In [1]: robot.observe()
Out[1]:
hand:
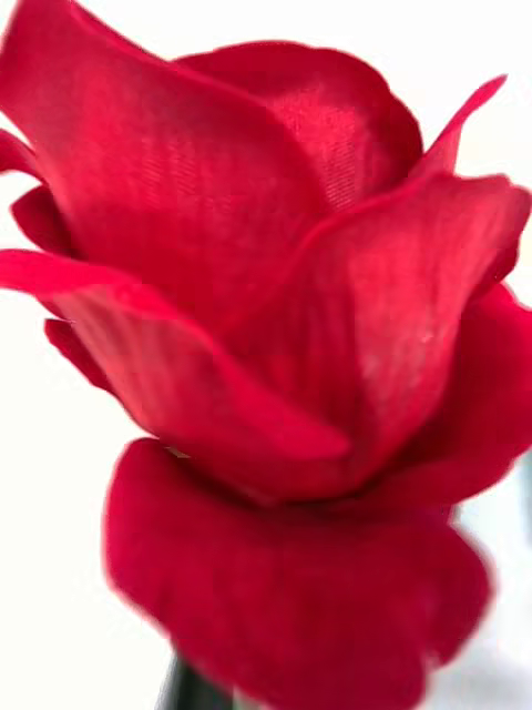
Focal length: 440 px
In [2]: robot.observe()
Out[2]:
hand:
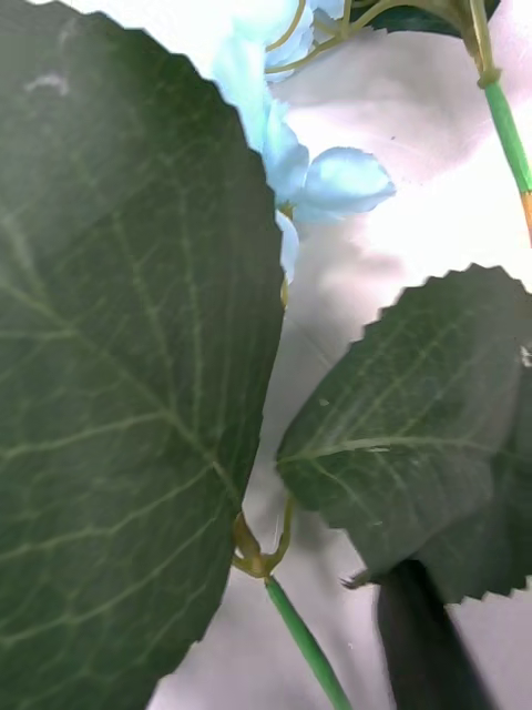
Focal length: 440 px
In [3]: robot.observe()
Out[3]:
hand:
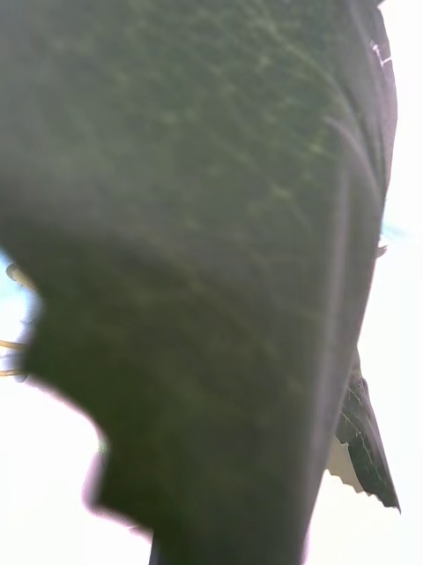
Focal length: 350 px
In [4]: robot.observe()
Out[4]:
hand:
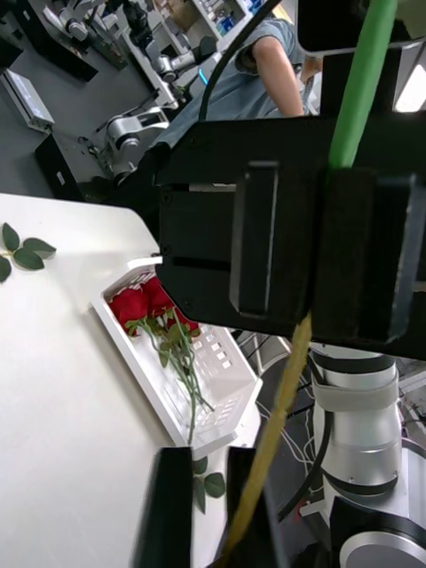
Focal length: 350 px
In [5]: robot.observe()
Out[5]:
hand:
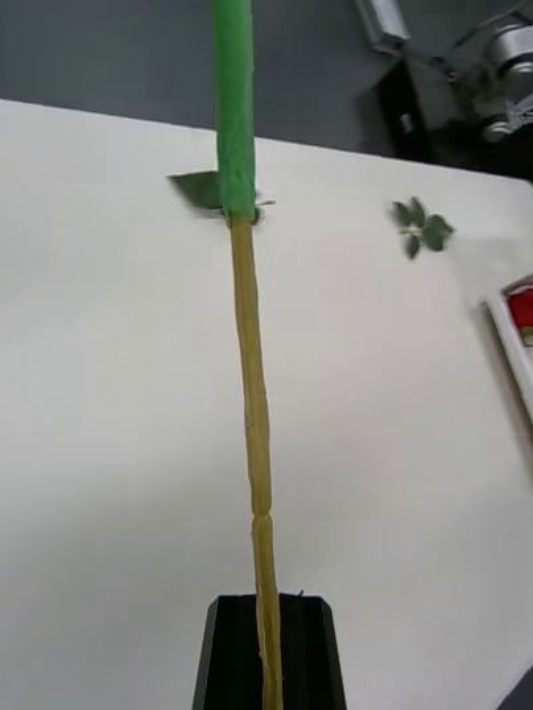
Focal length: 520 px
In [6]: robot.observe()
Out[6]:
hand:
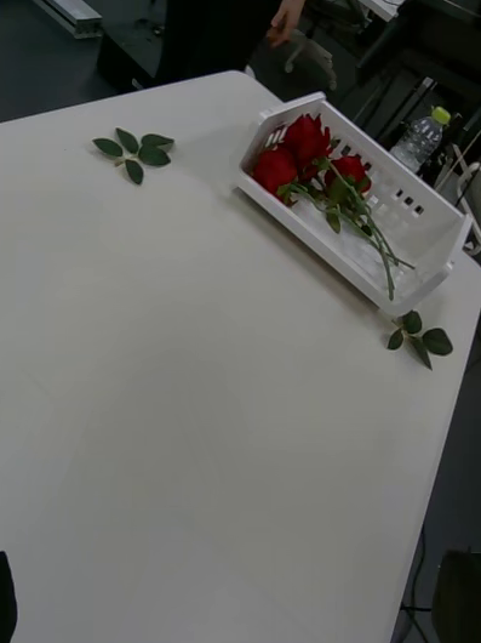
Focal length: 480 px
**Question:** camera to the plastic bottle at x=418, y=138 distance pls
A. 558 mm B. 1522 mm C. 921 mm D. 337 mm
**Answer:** C

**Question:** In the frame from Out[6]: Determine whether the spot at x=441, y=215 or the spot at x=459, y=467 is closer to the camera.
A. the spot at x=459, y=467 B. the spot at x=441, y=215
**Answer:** B

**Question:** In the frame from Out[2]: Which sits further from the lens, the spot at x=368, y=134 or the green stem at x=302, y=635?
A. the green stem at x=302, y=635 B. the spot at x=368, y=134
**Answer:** B

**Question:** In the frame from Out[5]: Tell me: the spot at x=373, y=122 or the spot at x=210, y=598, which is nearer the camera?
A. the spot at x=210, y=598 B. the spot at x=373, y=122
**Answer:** A

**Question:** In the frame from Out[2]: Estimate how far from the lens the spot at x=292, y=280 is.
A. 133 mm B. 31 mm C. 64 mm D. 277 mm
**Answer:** A

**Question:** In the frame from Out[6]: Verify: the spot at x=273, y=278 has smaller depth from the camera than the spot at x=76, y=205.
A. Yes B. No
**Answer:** B

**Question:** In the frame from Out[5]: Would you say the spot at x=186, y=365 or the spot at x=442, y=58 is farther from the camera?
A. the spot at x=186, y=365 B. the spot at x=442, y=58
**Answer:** B

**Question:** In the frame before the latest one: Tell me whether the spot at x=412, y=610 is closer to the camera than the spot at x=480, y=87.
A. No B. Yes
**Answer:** B

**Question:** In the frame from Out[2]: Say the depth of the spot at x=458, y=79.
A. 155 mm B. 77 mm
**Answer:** A

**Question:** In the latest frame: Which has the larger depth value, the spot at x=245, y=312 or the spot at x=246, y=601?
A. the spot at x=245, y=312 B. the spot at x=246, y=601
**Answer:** A

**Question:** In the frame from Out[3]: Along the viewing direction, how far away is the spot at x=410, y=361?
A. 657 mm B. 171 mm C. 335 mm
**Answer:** C

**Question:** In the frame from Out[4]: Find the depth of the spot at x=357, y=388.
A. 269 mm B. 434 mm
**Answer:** A

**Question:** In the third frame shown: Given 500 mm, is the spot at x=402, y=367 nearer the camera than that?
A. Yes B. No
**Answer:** A

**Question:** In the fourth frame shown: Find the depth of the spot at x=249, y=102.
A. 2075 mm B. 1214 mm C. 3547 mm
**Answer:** B

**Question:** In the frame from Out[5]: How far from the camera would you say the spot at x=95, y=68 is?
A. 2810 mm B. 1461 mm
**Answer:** B

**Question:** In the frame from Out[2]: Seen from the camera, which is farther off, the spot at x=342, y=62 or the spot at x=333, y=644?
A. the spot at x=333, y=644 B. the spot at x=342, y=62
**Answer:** B

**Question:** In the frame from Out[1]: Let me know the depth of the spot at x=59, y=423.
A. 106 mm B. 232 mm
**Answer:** A

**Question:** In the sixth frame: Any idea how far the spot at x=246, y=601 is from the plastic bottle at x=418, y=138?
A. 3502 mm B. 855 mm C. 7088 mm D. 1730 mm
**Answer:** B

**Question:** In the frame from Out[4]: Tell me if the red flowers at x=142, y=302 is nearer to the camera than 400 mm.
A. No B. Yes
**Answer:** A

